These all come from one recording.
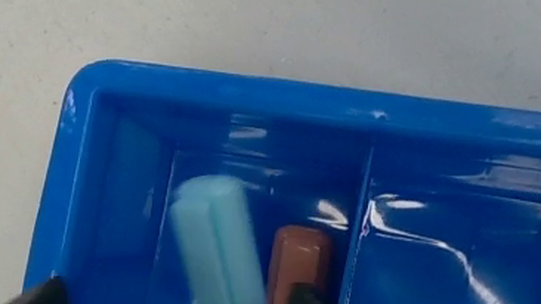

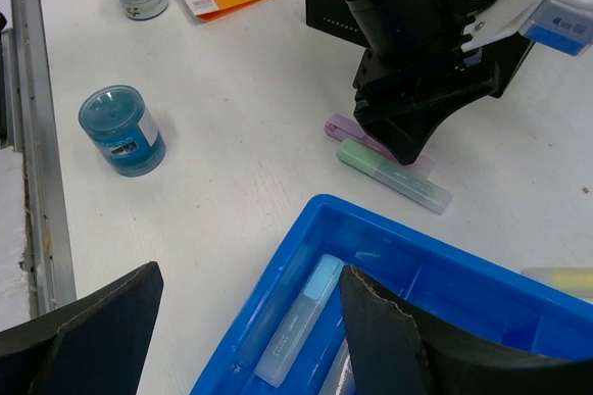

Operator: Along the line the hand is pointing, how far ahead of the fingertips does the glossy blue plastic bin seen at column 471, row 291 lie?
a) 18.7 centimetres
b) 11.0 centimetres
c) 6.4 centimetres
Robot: c) 6.4 centimetres
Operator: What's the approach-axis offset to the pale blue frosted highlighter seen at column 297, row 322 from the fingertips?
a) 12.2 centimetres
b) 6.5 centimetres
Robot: b) 6.5 centimetres
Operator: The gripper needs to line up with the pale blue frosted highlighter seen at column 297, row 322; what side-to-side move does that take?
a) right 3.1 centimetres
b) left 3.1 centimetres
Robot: a) right 3.1 centimetres
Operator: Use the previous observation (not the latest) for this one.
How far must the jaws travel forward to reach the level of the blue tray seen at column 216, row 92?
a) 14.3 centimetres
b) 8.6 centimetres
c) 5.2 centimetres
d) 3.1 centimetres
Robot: c) 5.2 centimetres
